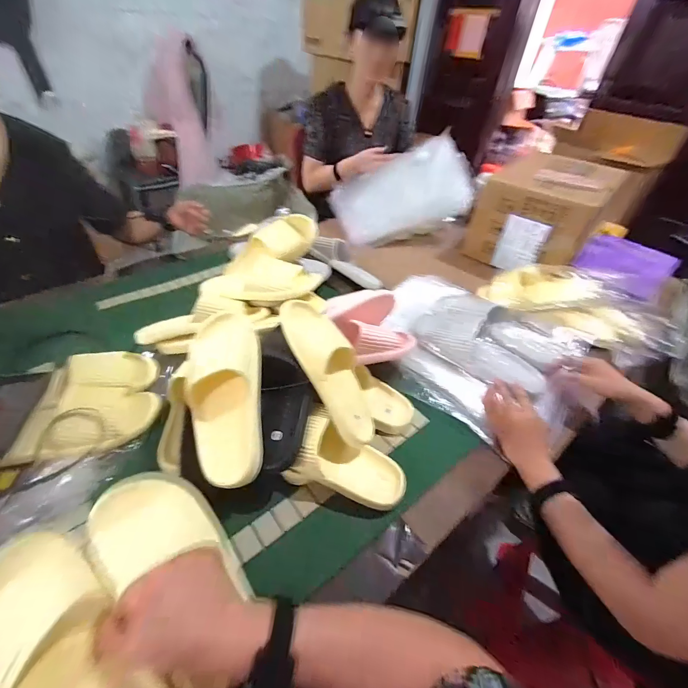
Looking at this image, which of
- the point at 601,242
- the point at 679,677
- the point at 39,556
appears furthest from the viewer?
the point at 601,242

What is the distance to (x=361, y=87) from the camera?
3.925 feet

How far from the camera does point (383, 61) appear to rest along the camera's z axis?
1.124m

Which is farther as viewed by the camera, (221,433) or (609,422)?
(609,422)

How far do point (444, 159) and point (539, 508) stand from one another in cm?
96.4

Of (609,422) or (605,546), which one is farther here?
(609,422)

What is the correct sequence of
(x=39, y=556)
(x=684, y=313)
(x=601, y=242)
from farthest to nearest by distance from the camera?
(x=601, y=242)
(x=684, y=313)
(x=39, y=556)

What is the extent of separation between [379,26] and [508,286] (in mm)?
917

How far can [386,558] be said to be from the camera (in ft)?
1.524

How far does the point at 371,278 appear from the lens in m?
0.877

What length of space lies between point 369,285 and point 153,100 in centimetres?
200.9

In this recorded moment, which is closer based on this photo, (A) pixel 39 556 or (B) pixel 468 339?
(A) pixel 39 556

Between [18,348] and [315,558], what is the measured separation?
0.712 metres

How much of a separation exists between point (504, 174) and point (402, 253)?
36.8 cm

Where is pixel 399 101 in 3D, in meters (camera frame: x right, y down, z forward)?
(0.212, -0.926, 1.283)

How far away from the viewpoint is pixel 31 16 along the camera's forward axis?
1.672m

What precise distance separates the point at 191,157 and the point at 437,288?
197.0 centimetres

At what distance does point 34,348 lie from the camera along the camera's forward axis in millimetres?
702

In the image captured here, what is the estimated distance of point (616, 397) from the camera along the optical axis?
67.1 centimetres

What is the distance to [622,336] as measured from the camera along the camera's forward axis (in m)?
0.791

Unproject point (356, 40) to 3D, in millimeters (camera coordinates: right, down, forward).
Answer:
(42, -994, 1101)

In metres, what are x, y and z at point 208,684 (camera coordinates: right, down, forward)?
(-0.131, 0.330, 0.326)

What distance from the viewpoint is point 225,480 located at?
44.6 cm
